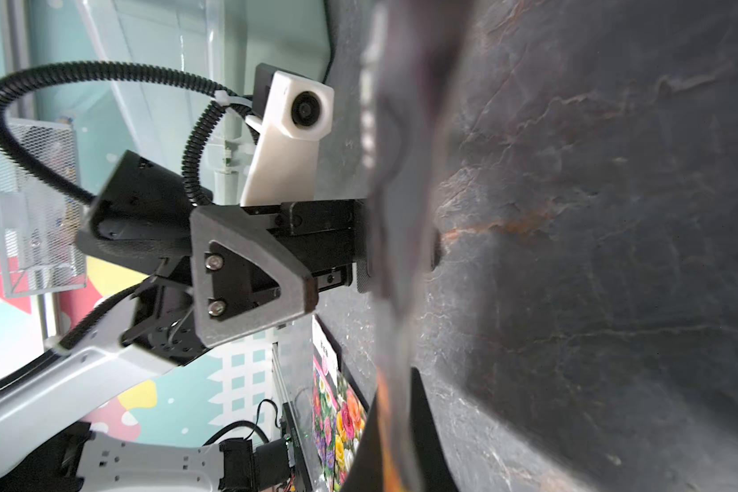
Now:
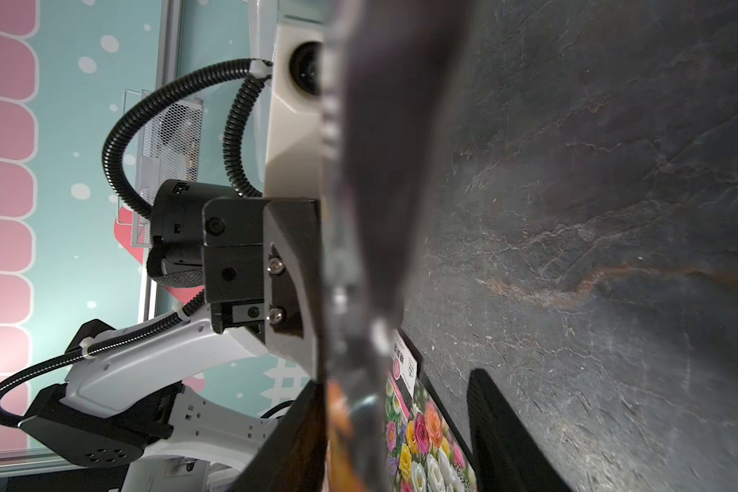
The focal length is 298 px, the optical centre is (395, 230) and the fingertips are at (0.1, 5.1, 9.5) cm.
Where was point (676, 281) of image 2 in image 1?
[484, 236]
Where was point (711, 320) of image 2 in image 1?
[505, 264]
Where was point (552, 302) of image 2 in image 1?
[417, 273]
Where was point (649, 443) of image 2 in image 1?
[483, 381]
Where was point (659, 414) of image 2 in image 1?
[486, 353]
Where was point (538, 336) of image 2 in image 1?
[411, 306]
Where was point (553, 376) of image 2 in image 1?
[424, 340]
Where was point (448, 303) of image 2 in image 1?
[352, 291]
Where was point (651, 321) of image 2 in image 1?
[474, 275]
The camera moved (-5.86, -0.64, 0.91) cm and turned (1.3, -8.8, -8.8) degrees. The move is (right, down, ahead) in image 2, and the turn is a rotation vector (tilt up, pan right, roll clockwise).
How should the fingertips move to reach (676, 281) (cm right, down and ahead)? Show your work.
Same point in image 1: (484, 236)
Lens distortion: small
With the camera's turn undone = (484, 236) rotated by (-1.3, 8.8, 8.8) degrees = (534, 261)
Parallax in x = 534 - 676 = -142 px
Pixels from centre = 534 - 395 = 139 px
Depth = (focal length × move right - pixels from centre × move ahead) / parallax = (298 × (-5.86) - 139 × 0.91) / (-142) = (-1746.28 - 126.49) / (-142) = -1872.77 / (-142) = 13.2 cm
Right of the camera ≈ 12.5 cm
Down from the camera ≈ 2.1 cm
From the fingertips = (right, down, depth) - fingertips = (12.5, 2.1, 13.2) - (0.1, 5.1, 9.5) = (12.4, -3.0, 3.7) cm
Between the fingers? no
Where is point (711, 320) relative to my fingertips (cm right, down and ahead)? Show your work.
Same point in image 1: (505, 264)
Lens distortion: small
With the camera's turn undone = (505, 264) rotated by (-1.3, 8.8, 8.8) degrees = (553, 295)
Parallax in x = 553 - 711 = -158 px
Pixels from centre = 553 - 395 = 158 px
Depth = (focal length × move right - pixels from centre × move ahead) / parallax = (298 × (-5.86) - 158 × 0.91) / (-158) = (-1746.28 - 143.78) / (-158) = -1890.06 / (-158) = 12.0 cm
Right of the camera ≈ 12.8 cm
Down from the camera ≈ 3.4 cm
From the fingertips = (right, down, depth) - fingertips = (12.8, 3.4, 12.0) - (0.1, 5.1, 9.5) = (12.7, -1.7, 2.5) cm
Between the fingers? no
